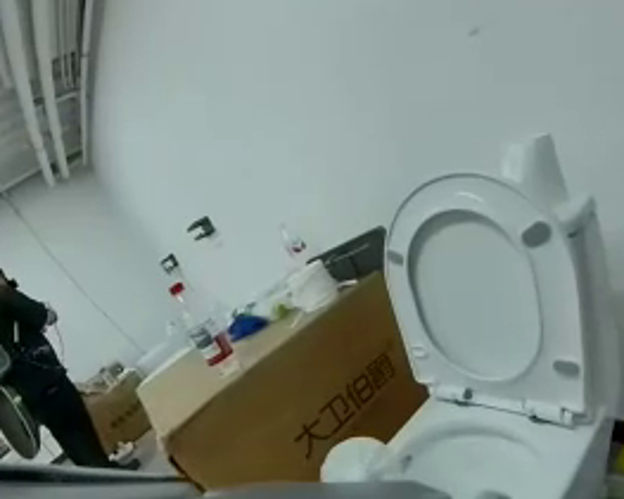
Prompt: How far does the camera sit from the spot at pixel x=466, y=112? Report lengths in centimeters. Digits only.
Response: 73.8

Prompt: Looking at this photo, would you say the spot at pixel x=240, y=53 is nearer to the camera than the spot at pixel x=145, y=236?
Response: Yes

Prompt: Who's farther from the camera here, the spot at pixel x=24, y=257 or the spot at pixel x=544, y=459?
Response: spot at pixel x=24, y=257

Prompt: Find the depth of the spot at pixel x=497, y=333. Report lengths in centimeters. Digits only.
Response: 52.7

Prompt: What's the distance from my viewpoint to the spot at pixel x=98, y=238? Report lengths in centimeters. Digits only.
Response: 368.8

Prompt: Estimate how far the spot at pixel x=240, y=53 lies from the spot at pixel x=145, y=236 in the physical scene. Report lengths in centimeters. Digits only.
Response: 243.3

